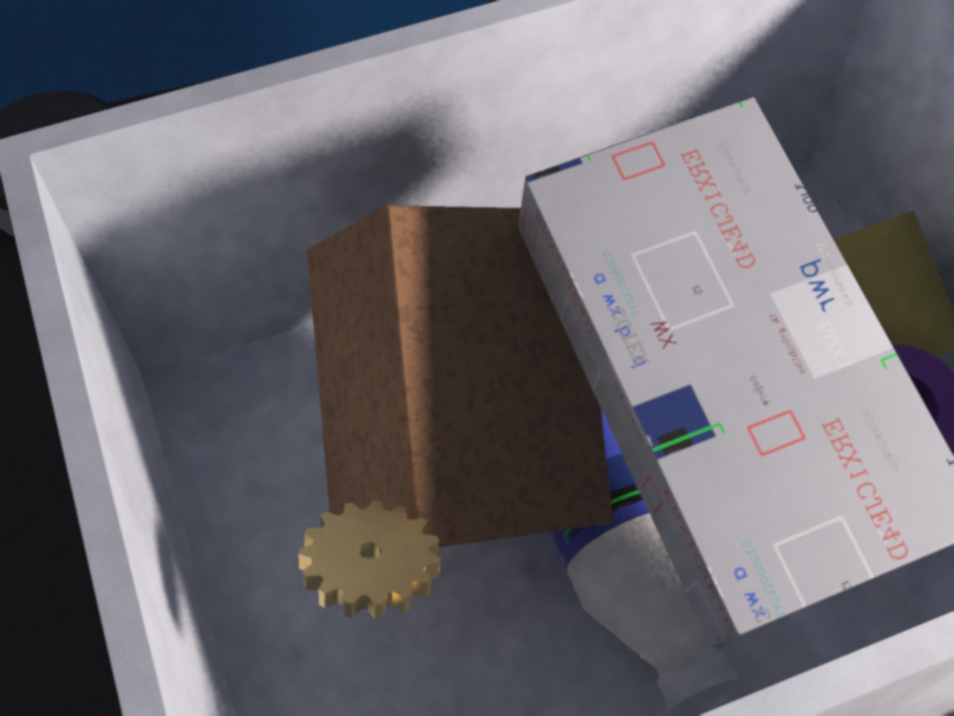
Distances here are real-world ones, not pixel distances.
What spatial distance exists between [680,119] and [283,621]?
30.3 centimetres

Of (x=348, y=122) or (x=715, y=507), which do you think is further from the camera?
(x=348, y=122)

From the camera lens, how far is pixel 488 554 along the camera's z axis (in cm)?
53.0

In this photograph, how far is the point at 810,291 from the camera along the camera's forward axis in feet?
1.31

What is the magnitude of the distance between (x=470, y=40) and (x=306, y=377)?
7.60 inches

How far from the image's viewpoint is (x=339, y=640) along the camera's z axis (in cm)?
51.0

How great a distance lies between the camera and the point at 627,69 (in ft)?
1.72

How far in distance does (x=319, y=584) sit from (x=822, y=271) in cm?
20.1

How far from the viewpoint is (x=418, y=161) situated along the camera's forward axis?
523 millimetres

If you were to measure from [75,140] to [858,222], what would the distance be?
39.7 centimetres

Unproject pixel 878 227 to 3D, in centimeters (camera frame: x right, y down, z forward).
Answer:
(17.6, -5.7, 50.9)

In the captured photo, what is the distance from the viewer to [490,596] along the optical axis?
0.52 meters

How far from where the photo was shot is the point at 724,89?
22.15 inches

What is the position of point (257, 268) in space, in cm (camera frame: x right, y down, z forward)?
(-10.2, -4.2, 54.3)

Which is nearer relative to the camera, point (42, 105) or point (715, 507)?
point (715, 507)

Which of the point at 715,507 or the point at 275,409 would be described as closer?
the point at 715,507

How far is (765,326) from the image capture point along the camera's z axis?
15.47 inches
